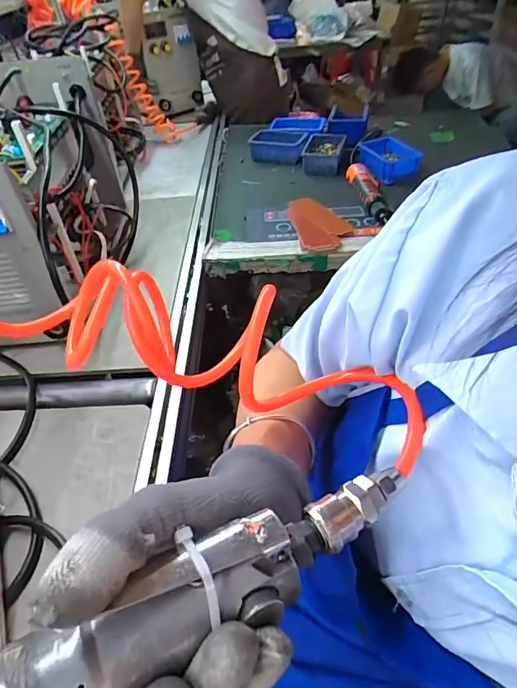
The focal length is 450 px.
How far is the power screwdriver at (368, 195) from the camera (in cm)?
98.6
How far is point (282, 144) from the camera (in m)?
1.181
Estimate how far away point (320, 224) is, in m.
0.939
